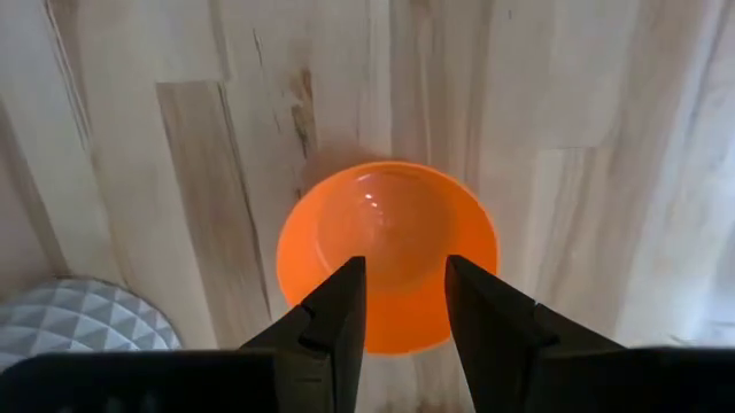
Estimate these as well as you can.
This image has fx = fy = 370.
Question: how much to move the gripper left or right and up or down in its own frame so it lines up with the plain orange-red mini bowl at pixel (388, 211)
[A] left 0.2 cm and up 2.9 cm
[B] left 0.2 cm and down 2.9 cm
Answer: [B]

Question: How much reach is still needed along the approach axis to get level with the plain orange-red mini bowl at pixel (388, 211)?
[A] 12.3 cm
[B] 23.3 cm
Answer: [A]

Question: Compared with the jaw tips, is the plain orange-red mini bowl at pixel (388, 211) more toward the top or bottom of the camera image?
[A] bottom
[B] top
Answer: [B]

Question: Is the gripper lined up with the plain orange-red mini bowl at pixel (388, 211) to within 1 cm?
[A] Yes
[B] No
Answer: [B]

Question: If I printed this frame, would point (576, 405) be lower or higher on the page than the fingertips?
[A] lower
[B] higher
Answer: [A]

